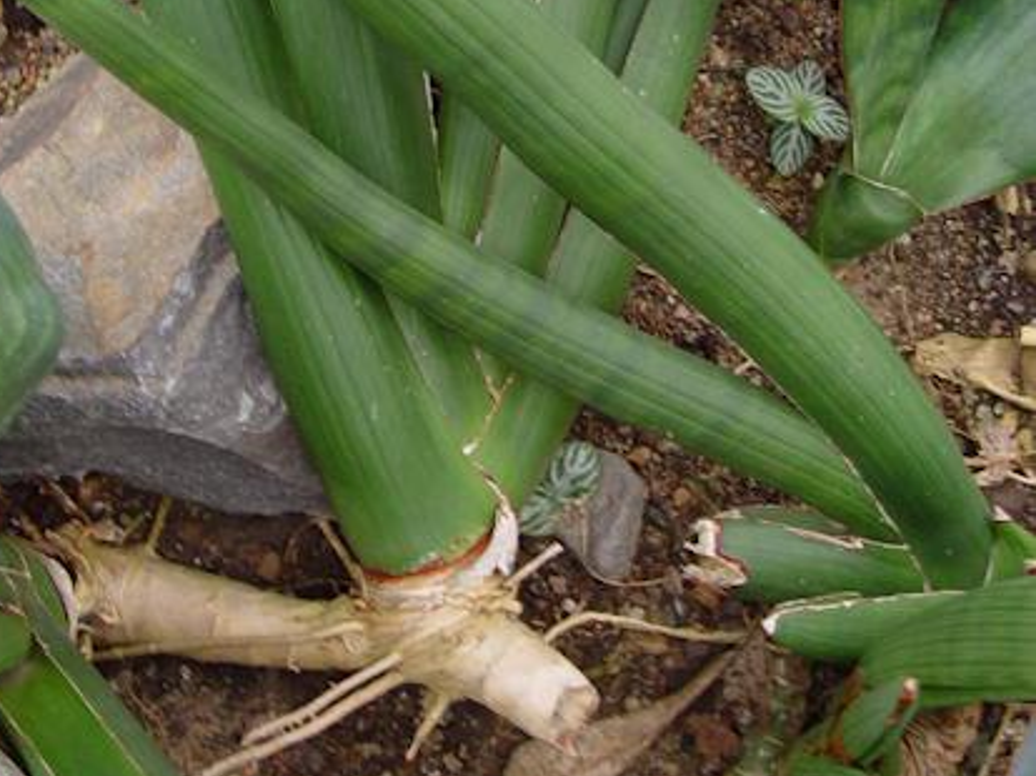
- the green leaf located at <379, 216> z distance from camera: 0.574 meters
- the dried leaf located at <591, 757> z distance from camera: 0.668 meters
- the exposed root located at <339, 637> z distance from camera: 0.648 meters
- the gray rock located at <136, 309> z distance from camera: 0.650 meters
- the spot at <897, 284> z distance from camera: 0.747 meters
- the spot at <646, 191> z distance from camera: 0.540 meters
